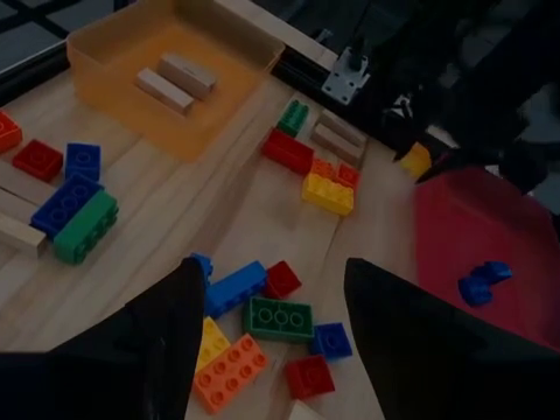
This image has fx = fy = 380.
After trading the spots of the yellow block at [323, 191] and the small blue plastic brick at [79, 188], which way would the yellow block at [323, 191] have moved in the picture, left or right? left
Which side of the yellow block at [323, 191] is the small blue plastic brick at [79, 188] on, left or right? left
